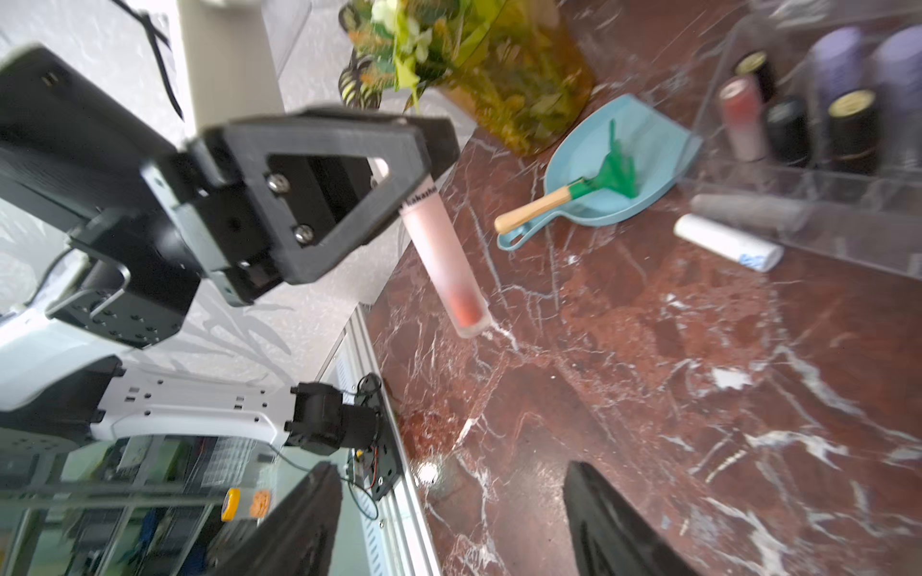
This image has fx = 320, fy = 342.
Does the pink lipstick at 443,254 sit sideways between the blue dustpan and the image's right edge? Answer: No.
Nudging the green rake so it sits further from the image's vertical centre line means moving it which way, left or right? Answer: Right.
If the camera turned toward the blue dustpan and badly overshot, from which edge of the view would the blue dustpan leave, right or left? Answer: Left.
If the camera photo were rotated 180 degrees, which side of the green rake would the pink lipstick at 443,254 appear on: right or left? Answer: Right.
Towing the green rake and the pink lipstick at 443,254 away from the lens together, is the green rake the trailing one? Answer: No.
Scanning upward from the bottom edge of the image, which of the blue dustpan or the white lipstick at 725,241 do you hit last? Answer: The blue dustpan.
